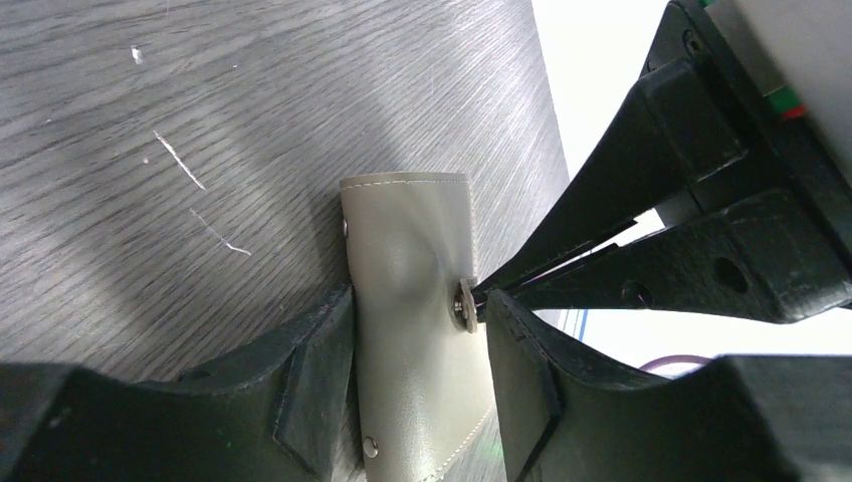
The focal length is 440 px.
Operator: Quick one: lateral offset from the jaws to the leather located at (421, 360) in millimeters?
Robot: right 1 millimeter
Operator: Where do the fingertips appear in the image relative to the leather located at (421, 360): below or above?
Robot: above
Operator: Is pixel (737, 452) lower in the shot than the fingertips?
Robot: yes
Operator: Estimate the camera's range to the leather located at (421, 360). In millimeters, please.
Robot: ~148 millimeters
